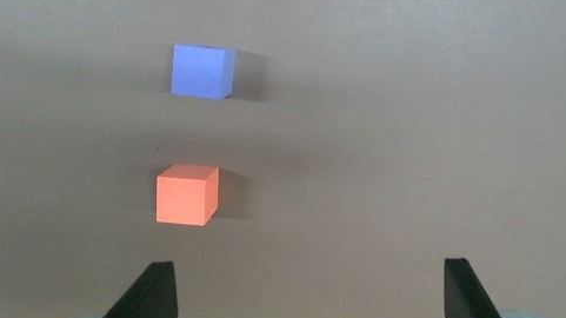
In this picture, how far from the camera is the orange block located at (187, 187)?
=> 570 millimetres
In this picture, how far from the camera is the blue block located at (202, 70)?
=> 543 millimetres
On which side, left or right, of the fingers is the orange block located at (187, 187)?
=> left
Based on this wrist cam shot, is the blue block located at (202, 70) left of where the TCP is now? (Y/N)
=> Y
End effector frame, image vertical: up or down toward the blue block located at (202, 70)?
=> up
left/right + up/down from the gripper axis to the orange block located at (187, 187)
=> left: 177 millimetres, down: 94 millimetres
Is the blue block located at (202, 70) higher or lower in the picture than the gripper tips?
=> higher
